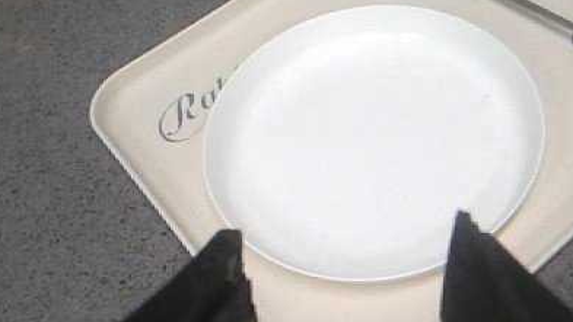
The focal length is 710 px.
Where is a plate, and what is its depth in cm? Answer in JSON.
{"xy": [376, 120], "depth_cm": 40.6}
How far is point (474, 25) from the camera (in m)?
0.419
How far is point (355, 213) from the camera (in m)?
0.371
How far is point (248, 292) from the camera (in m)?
0.113
